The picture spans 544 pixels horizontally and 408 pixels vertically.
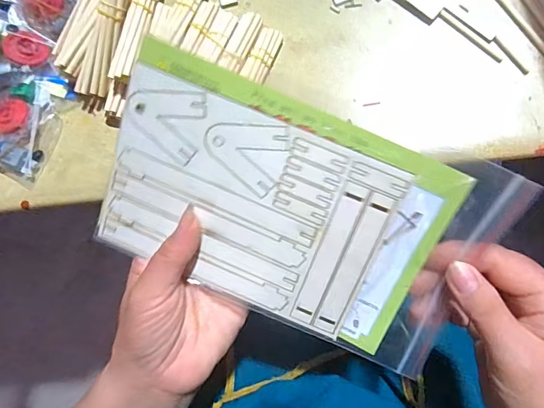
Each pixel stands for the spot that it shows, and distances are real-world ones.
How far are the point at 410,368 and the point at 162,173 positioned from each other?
0.206 m

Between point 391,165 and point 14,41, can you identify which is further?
point 14,41

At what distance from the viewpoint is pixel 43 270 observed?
133.7cm

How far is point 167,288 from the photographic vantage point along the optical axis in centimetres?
27.5

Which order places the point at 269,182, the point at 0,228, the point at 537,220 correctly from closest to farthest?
the point at 269,182, the point at 537,220, the point at 0,228

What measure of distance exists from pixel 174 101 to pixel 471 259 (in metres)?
0.205

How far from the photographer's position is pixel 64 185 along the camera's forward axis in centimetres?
37.4

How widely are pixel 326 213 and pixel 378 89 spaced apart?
0.459 ft

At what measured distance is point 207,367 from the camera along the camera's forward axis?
296 millimetres

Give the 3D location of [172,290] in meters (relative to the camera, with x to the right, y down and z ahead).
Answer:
(-0.062, 0.053, 0.278)

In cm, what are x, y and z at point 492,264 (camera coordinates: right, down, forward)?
(13.2, 3.6, 23.7)

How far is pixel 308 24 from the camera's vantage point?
346 mm

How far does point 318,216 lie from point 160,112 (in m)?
0.118

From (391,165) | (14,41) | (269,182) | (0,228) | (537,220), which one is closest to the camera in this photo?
(391,165)

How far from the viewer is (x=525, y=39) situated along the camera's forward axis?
303 millimetres

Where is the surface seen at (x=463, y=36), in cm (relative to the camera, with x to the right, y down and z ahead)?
(16.2, -14.1, 31.6)

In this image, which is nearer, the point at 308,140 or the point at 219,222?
the point at 308,140

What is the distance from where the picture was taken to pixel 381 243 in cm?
25.1

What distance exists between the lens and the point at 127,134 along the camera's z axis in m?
0.270

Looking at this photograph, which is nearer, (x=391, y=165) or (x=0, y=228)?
(x=391, y=165)

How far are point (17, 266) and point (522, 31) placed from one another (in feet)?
4.574

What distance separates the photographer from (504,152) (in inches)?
11.89
